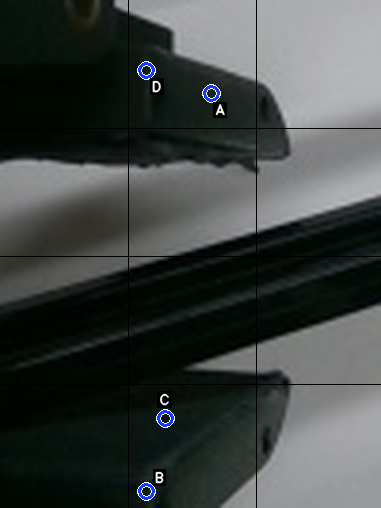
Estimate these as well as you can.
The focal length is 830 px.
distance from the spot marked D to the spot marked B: 3.6 cm
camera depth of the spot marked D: 7.3 cm
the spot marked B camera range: 7.4 cm
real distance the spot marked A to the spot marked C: 3.4 cm
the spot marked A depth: 8.5 cm
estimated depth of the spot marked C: 8.8 cm
